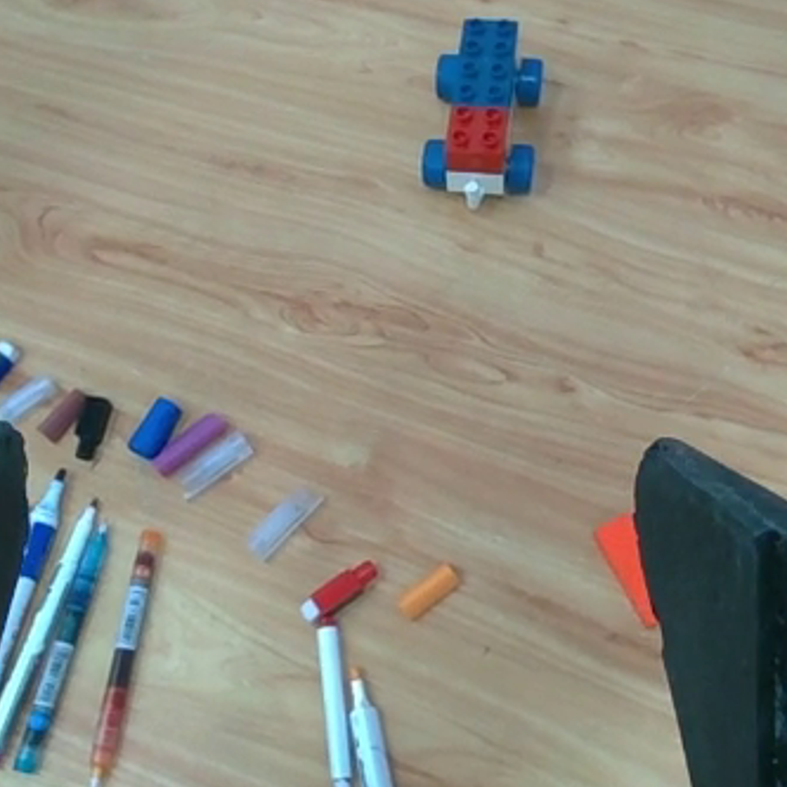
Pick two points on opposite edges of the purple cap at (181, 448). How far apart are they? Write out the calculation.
Physical span ≈ 4.4 cm
Opposite edges: (155, 470), (222, 417)
Span in the image = √((222 - 155)² + (470 - 417)²) = 85 px
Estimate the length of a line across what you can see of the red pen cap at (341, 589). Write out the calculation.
Physical span ≈ 4.1 cm
Opposite edges: (305, 618), (374, 564)
Span in the image = √((374 - 305)² + (618 - 564)²) = 88 px
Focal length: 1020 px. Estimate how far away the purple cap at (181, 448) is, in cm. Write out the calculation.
Distance = focal length × physical span / span in the image = 1020 × 4.4 / 85 = 52.8 cm
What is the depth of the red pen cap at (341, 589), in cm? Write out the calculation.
Distance = focal length × physical span / span in the image = 1020 × 4.1 / 88 = 47.5 cm
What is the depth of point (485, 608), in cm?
48.1
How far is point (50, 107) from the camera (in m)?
0.657
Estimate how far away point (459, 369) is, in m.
0.540
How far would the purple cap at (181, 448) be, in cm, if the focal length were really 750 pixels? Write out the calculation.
Distance = focal length × physical span / span in the image = 750 × 4.4 / 85 = 38.8 cm
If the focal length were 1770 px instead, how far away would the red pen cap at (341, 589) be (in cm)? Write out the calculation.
Distance = focal length × physical span / span in the image = 1770 × 4.1 / 88 = 82.5 cm
